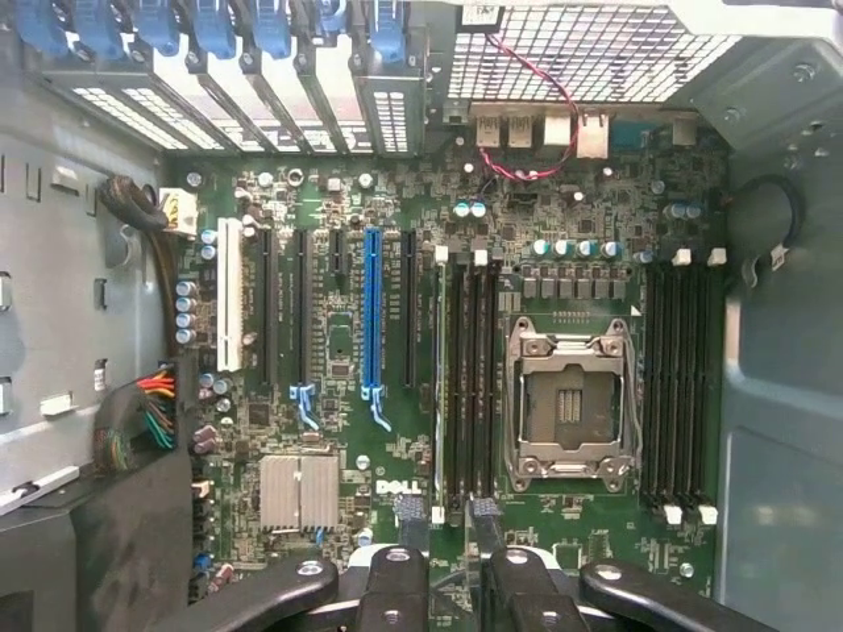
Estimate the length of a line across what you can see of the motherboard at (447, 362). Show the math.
True size ~ 30.8 cm
Endpoints: (200, 364), (719, 361)
Size in the image = sqrt((719 - 200)**2 + (364 - 361)**2) = 519 px
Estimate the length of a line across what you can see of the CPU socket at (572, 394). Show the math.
True size ~ 8.4 cm
Endpoints: (571, 476), (573, 334)
Size in the image = sqrt((573 - 571)**2 + (476 - 334)**2) = 142 px
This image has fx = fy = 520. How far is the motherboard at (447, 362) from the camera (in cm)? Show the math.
Depth = focal length * true size / size in the image = 520 * 30.8 / 519 = 30.9 cm
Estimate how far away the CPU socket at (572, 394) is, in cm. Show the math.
Depth = focal length * true size / size in the image = 520 * 8.4 / 142 = 30.8 cm
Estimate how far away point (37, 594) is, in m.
0.18
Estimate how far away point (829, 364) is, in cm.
23.2
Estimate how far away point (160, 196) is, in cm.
27.9
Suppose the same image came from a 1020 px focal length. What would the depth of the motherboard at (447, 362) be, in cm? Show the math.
Depth = focal length * true size / size in the image = 1020 * 30.8 / 519 = 60.5 cm
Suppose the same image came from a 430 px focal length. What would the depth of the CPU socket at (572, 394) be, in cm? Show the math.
Depth = focal length * true size / size in the image = 430 * 8.4 / 142 = 25.4 cm
